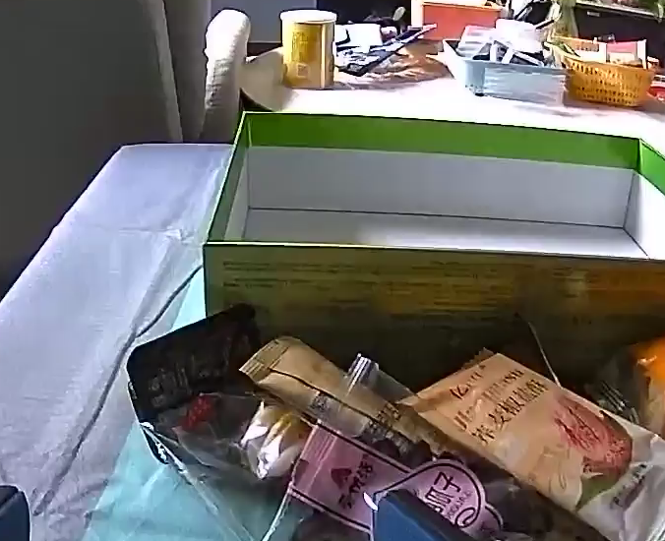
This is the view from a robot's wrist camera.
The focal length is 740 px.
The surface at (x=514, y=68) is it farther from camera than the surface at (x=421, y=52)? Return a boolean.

False

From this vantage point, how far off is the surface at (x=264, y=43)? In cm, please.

About 234.2cm from the camera.

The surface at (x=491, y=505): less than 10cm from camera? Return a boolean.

False

